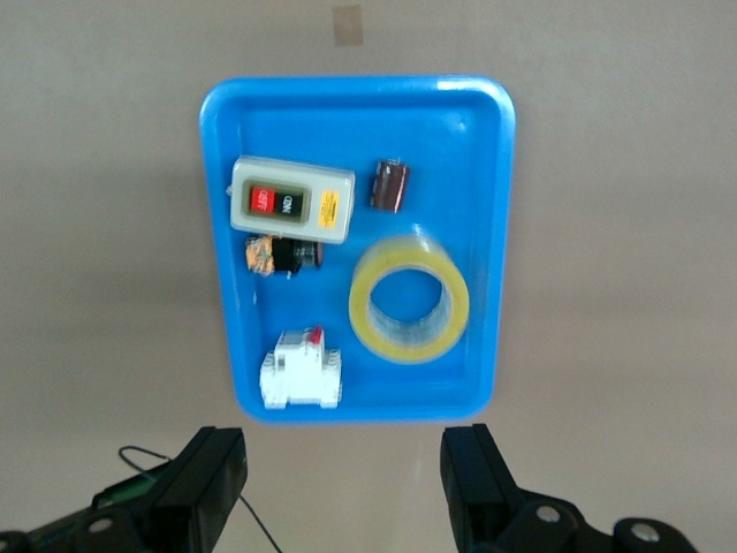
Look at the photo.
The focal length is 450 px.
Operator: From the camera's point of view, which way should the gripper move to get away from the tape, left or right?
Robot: left
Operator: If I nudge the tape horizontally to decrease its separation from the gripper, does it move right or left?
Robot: left
